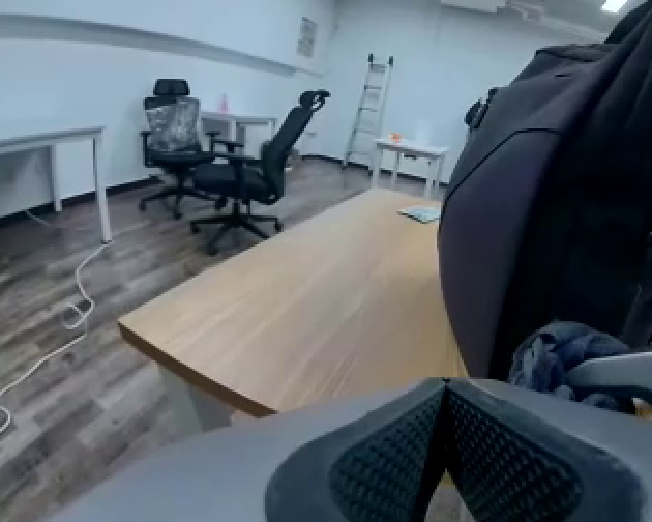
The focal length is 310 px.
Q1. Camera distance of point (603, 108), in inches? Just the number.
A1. 5.1

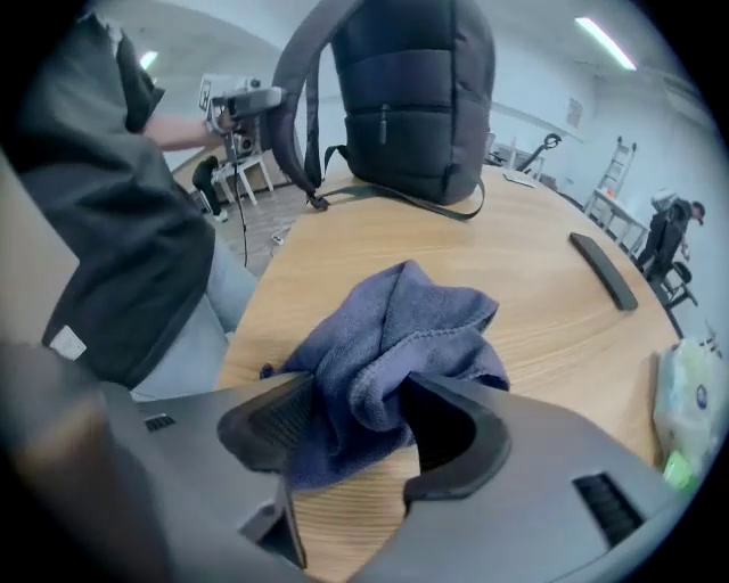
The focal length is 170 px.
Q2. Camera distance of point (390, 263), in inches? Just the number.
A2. 7.5

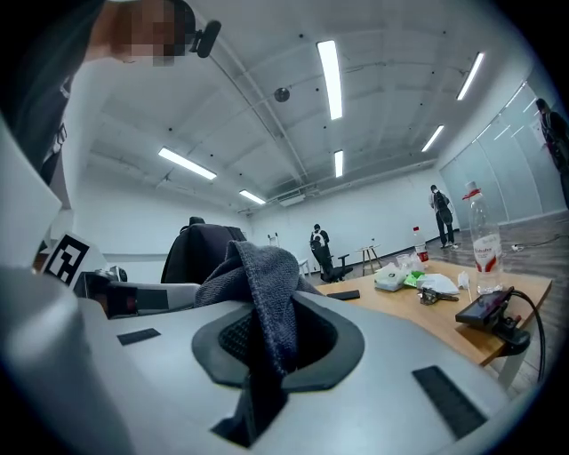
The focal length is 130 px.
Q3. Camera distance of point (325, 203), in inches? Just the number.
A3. 185.6

